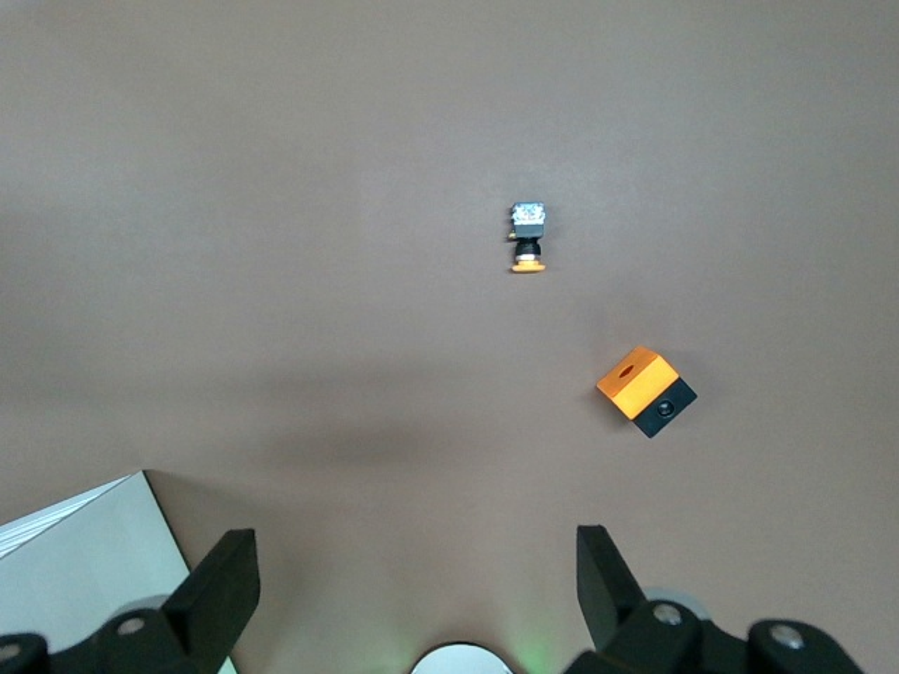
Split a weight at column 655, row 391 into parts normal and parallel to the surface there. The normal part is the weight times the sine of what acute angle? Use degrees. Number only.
89

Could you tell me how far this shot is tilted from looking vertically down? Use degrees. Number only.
8

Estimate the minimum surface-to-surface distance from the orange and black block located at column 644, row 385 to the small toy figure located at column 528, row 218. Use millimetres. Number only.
142

